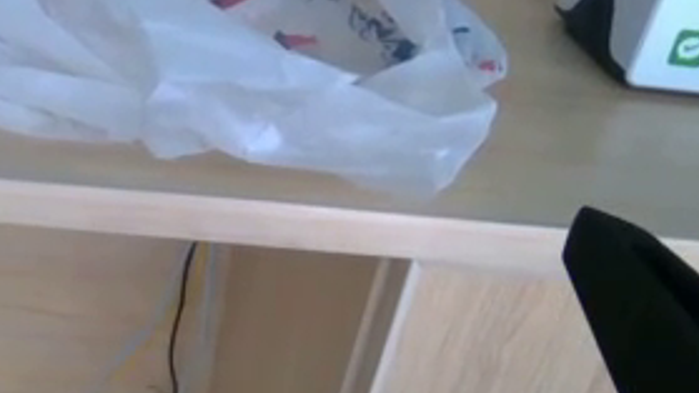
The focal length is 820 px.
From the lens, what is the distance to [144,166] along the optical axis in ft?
1.018

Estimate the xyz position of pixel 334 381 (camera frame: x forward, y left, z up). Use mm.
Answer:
(387, 8, -88)

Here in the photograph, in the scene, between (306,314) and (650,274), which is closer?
(650,274)

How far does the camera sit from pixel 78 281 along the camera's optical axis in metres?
0.869

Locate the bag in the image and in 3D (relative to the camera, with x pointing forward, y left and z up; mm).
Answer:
(174, 26), at (234, 51, 49)

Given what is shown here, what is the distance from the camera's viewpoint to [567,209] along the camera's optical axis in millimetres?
333

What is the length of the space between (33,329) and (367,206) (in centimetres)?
71.0

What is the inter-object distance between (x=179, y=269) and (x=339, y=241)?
588 mm

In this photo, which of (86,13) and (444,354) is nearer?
(86,13)

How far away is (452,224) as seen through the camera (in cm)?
31.3

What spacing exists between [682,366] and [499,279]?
0.229 metres

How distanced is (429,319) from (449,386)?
44mm

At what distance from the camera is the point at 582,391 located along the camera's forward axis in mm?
378

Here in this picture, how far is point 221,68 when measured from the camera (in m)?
0.239

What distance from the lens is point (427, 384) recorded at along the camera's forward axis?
36.7 cm

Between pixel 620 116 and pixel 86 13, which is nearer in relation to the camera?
pixel 86 13

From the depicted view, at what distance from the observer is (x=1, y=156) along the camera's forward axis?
0.982ft

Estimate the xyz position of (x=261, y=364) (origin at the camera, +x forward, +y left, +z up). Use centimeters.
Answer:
(57.6, 6.3, -11.9)
